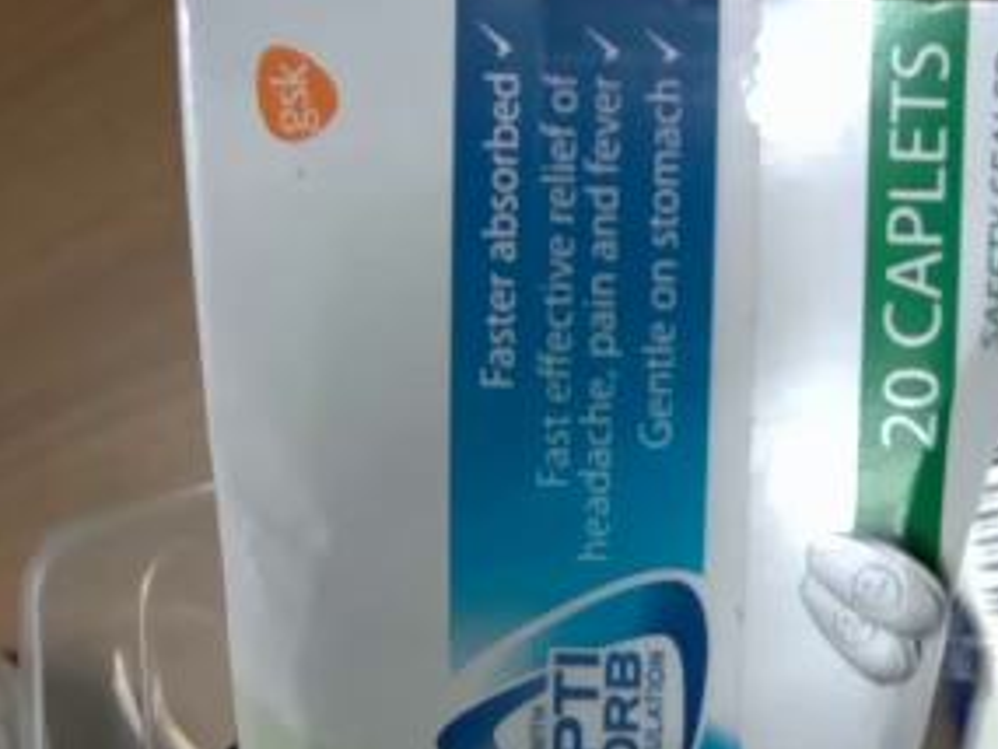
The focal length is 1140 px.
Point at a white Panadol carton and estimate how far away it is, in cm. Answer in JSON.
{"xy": [625, 225], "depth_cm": 6.3}
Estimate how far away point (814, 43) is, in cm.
6.2
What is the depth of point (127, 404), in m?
0.410
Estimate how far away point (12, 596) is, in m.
0.415
